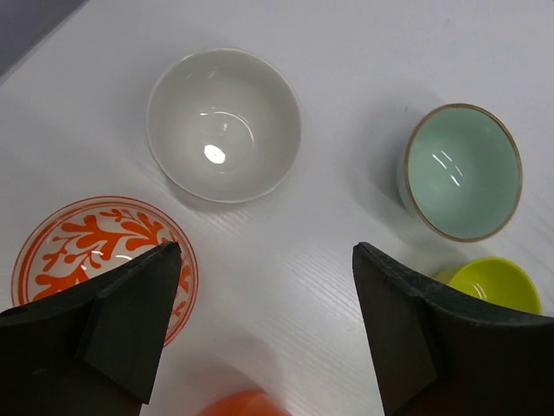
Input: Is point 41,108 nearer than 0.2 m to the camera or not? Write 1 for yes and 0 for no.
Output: 0
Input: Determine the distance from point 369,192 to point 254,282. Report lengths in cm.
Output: The distance is about 14 cm.
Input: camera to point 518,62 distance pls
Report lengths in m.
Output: Roughly 0.39 m from the viewpoint.
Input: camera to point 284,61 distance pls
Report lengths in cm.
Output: Point 284,61 sits about 32 cm away.
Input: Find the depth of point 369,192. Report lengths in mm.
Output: Approximately 334 mm.
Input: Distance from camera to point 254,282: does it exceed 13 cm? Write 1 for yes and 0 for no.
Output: 1
